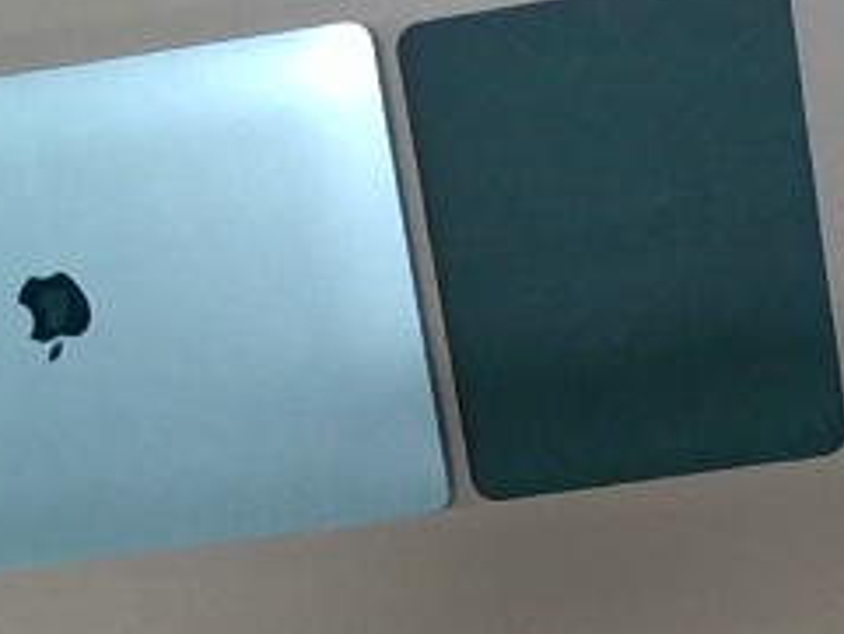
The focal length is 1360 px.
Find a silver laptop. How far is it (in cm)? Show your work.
Location: (78, 309)
Endpoints: (27, 73), (103, 551)
Span in the image = sqrt((103 - 27)^2 + (551 - 73)^2) = 484 px
Physical span: about 20.8 cm
Depth = focal length * physical span / span in the image = 1360 * 20.8 / 484 = 58.4 cm
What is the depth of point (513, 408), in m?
0.581
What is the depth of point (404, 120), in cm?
56.5
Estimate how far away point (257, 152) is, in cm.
56.2
